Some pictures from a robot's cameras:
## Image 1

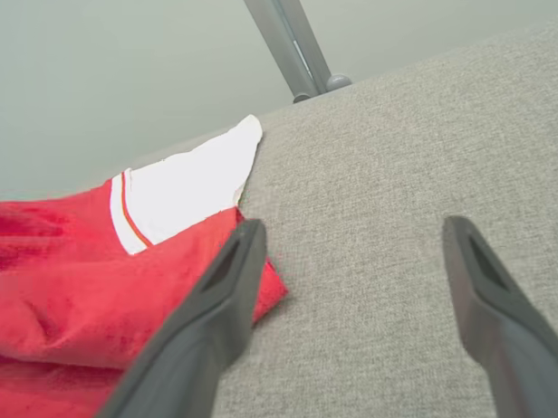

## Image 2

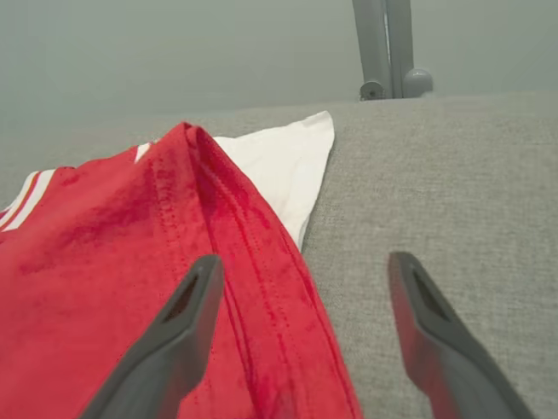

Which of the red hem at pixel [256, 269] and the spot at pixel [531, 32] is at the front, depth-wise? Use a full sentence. Looking at the red hem at pixel [256, 269] and the spot at pixel [531, 32], what sits nearer the lens is the red hem at pixel [256, 269].
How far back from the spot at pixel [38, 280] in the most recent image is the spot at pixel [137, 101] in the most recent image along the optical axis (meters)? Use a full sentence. The distance from the camera to the spot at pixel [137, 101] in the most recent image exceeds that to the spot at pixel [38, 280] in the most recent image by 0.618 meters.
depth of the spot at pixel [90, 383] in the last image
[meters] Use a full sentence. The z-distance from the camera to the spot at pixel [90, 383] in the last image is 0.139 meters.
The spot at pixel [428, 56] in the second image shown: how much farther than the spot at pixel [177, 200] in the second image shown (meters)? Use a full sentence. The range offset of the spot at pixel [428, 56] in the second image shown beyond the spot at pixel [177, 200] in the second image shown is 0.389 meters.
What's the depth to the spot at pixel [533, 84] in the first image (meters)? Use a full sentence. From where the picture was taken, the spot at pixel [533, 84] in the first image is about 0.251 meters away.
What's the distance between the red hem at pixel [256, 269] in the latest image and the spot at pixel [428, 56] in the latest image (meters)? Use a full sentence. The red hem at pixel [256, 269] in the latest image and the spot at pixel [428, 56] in the latest image sit about 0.509 meters from each other.
